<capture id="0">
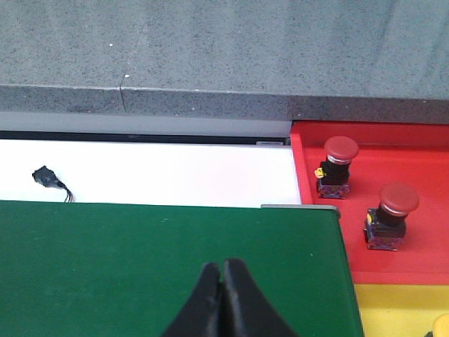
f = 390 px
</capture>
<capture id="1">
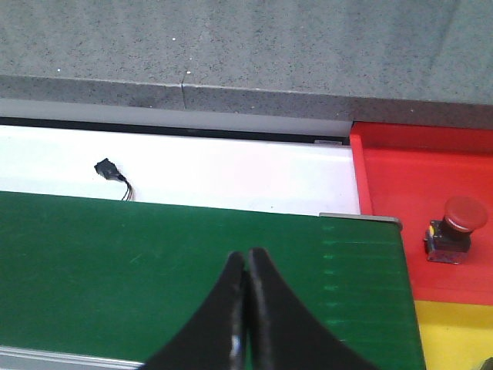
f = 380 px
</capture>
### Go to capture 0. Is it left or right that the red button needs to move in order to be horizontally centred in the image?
Left.

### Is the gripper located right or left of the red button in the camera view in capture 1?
Left.

